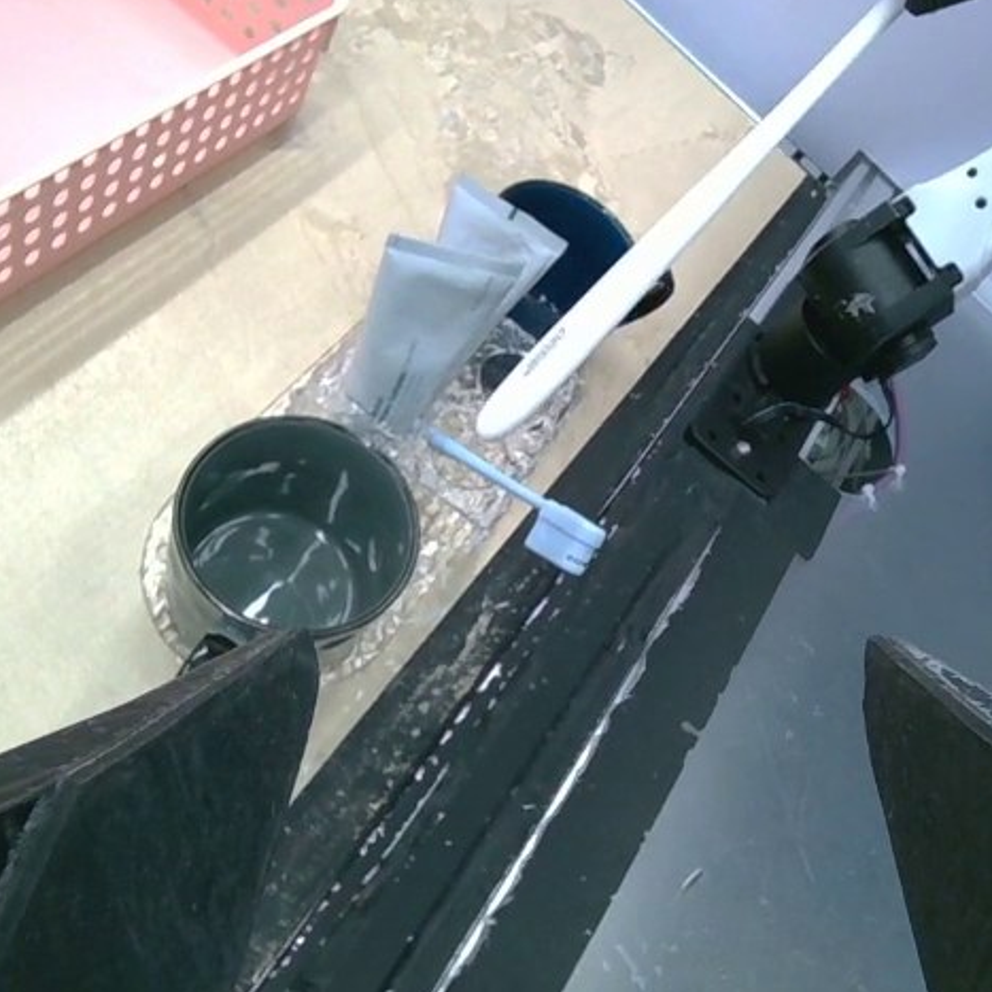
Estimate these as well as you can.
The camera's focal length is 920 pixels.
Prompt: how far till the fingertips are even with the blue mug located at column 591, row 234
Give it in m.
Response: 0.369

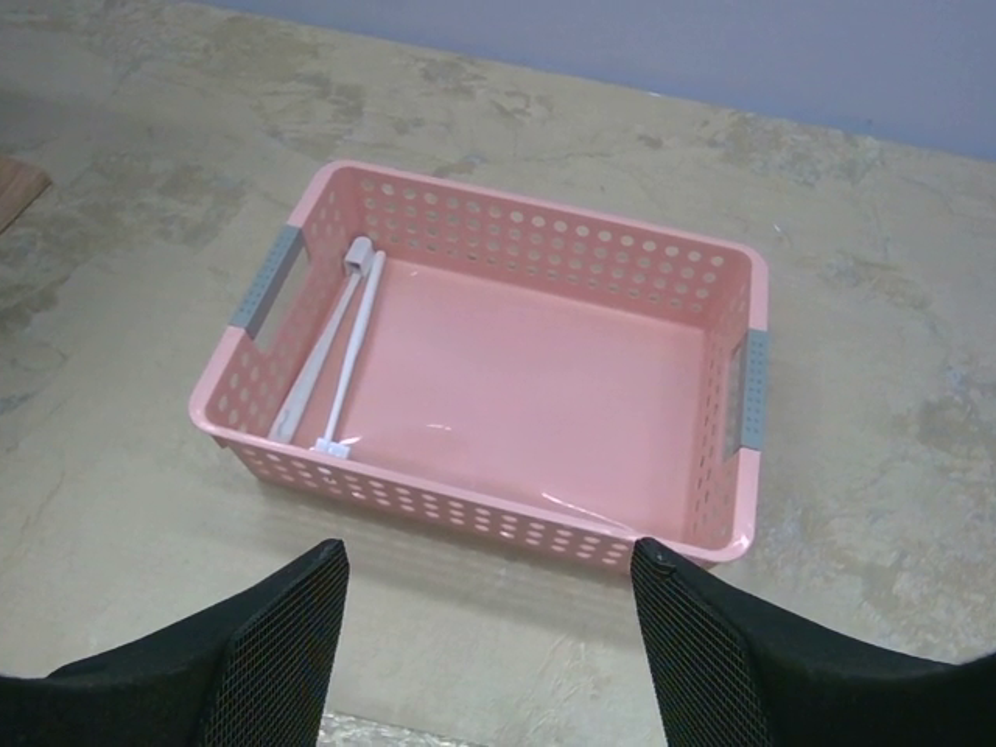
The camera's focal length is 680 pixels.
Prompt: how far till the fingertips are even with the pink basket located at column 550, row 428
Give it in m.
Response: 0.226

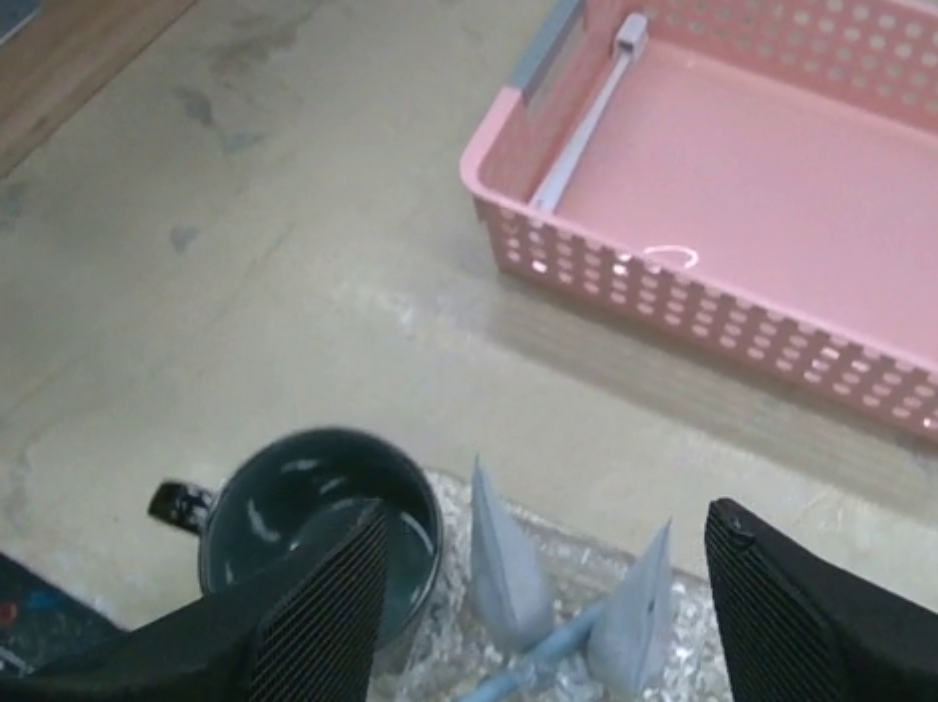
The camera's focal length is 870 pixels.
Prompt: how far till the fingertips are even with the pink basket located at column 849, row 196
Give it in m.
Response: 0.324

